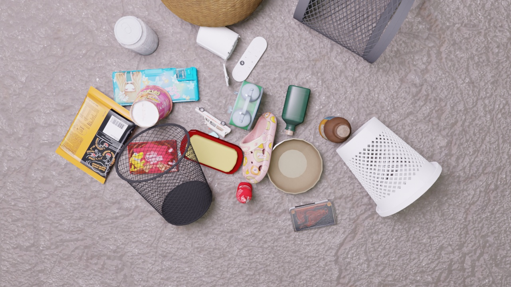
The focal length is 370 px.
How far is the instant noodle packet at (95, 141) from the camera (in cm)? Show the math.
Edge pixels: (115, 102), (79, 168)
Physical span ≈ 20.7 cm
Span in pixels = √((115 − 79)² + (168 − 102)²) = 75 px
Depth = focal length × physical span / span in pixels = 370 × 20.7 / 75 = 102.1 cm
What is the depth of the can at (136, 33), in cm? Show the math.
Edge pixels: (114, 25), (158, 44)
Physical span ≈ 12.2 cm
Span in pixels = √((158 − 114)² + (44 − 25)²) = 48 px
Depth = focal length × physical span / span in pixels = 370 × 12.2 / 48 = 94.0 cm
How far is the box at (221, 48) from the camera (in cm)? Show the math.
Edge pixels: (226, 27), (226, 85)
Physical span ≈ 15.4 cm
Span in pixels = 85 − 27 = 58 px
Depth = focal length × physical span / span in pixels = 370 × 15.4 / 58 = 98.2 cm
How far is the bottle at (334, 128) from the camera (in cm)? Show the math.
Edge pixels: (318, 129), (351, 129)
Physical span ≈ 8.5 cm
Span in pixels = 351 − 318 = 33 px
Depth = focal length × physical span / span in pixels = 370 × 8.5 / 33 = 95.3 cm
